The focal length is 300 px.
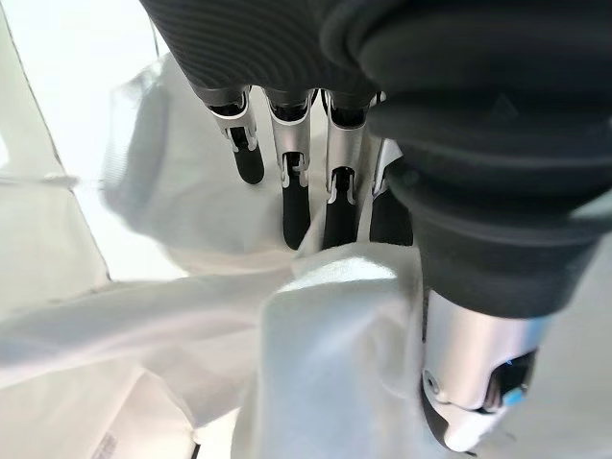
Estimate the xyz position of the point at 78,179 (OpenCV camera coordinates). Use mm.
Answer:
(-418, -92, 566)

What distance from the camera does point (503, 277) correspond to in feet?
0.183

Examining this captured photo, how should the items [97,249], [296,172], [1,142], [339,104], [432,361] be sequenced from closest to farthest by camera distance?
[432,361]
[339,104]
[296,172]
[1,142]
[97,249]

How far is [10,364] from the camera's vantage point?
4.95 inches

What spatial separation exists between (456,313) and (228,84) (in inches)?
3.53

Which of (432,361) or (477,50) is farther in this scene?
(432,361)

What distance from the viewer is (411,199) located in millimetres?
61

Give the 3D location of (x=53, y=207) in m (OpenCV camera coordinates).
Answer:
(-0.428, -0.036, 0.519)

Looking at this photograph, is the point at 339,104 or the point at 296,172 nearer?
the point at 339,104

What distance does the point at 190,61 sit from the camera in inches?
3.37

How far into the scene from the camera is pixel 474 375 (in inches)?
2.78

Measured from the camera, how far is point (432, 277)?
0.068 m

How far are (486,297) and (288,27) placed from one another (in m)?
0.068

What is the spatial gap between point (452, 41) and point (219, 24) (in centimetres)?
5.1

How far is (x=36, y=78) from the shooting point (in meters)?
0.476

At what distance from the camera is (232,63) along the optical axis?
0.082 meters

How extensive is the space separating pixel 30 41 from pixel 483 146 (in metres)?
0.657
